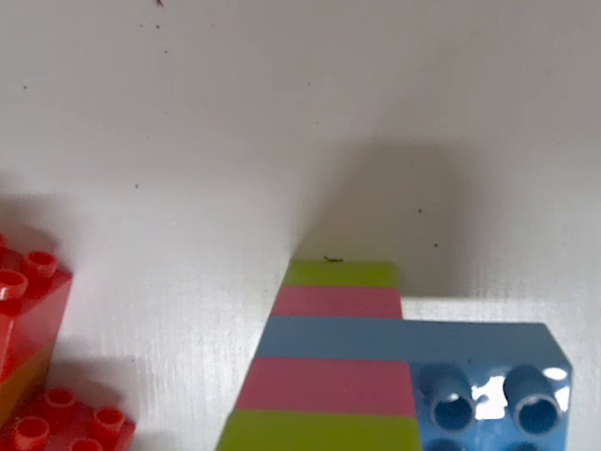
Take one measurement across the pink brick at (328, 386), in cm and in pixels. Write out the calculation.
Real size ≈ 3.0 cm
Edges: (243, 383), (412, 389)
Size in pixels = √((412 − 243)² + (389 − 383)²) = 169 px
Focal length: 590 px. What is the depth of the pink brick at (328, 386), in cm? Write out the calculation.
Depth = focal length × real size / size in pixels = 590 × 3.0 / 169 = 10.5 cm
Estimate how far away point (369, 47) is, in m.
0.155
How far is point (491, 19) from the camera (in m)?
0.152
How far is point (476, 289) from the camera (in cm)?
16.8
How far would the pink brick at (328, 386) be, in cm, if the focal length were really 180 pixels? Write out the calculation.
Depth = focal length × real size / size in pixels = 180 × 3.0 / 169 = 3.2 cm
